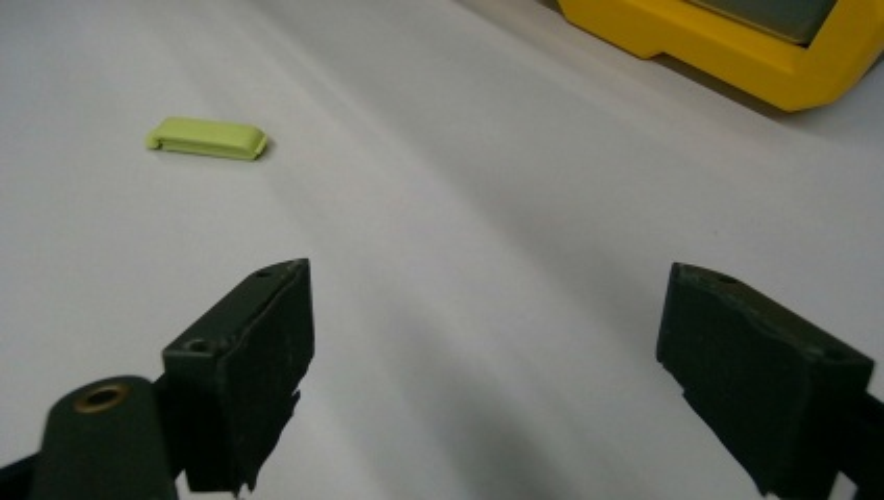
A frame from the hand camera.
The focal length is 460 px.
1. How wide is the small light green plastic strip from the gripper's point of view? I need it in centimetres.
It measures about 1.6 centimeters.
